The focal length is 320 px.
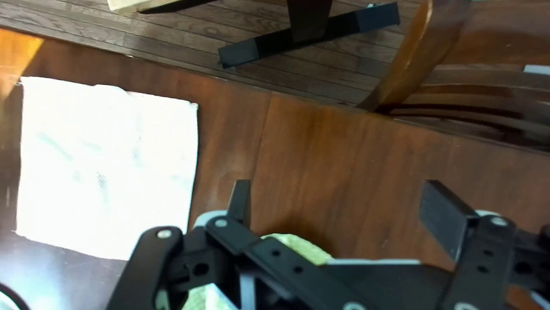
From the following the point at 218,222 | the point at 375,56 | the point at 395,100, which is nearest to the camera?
the point at 218,222

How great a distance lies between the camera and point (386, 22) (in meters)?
1.094

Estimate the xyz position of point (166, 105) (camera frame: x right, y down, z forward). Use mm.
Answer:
(-166, -78, 478)

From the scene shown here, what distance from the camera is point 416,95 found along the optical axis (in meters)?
0.424

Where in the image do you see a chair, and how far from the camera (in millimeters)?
(415,56), 301 millimeters

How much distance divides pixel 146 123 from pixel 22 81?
0.217 m

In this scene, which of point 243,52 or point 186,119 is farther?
point 243,52

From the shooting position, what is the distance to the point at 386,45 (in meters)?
1.178

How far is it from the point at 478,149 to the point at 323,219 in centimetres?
23.8

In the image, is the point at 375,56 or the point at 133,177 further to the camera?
the point at 375,56

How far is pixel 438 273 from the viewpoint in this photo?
0.093 metres

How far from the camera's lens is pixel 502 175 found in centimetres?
44.1

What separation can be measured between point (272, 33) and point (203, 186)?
0.842m

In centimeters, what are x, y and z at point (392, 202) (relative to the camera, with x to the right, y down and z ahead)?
(17.1, 6.7, 46.3)

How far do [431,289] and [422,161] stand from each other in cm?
40.2

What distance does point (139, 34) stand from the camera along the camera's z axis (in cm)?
127.1

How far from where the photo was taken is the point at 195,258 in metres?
0.111

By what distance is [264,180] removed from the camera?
480 mm
